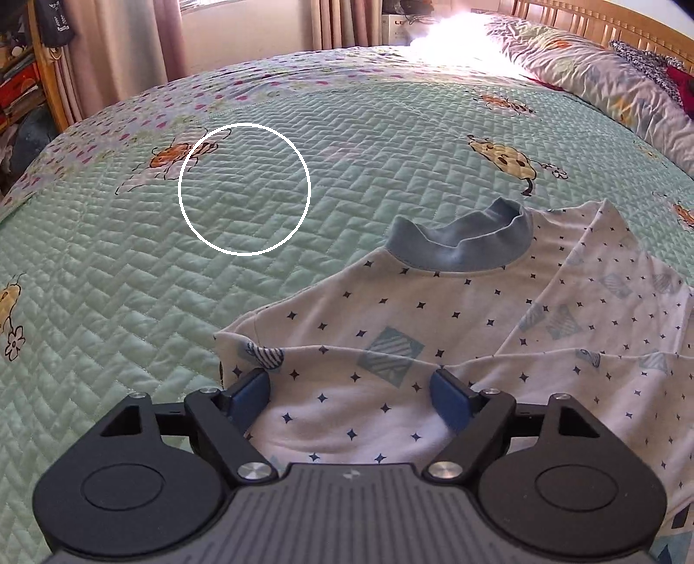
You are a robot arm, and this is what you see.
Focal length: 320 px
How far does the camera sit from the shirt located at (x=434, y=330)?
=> about 6.7 inches
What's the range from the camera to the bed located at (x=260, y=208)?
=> about 10.0 inches
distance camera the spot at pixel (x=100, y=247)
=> about 9.2 inches
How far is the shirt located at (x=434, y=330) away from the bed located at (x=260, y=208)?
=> about 6.8 inches
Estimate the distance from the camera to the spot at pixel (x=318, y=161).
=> about 12.1 inches
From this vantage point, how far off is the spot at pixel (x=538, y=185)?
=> about 11.2 inches
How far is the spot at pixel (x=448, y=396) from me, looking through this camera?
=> about 4.9 inches
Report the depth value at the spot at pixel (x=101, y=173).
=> about 14.1 inches
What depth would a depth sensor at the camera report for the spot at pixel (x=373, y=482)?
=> about 2.2 inches
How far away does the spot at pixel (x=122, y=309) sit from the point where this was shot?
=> about 7.4 inches
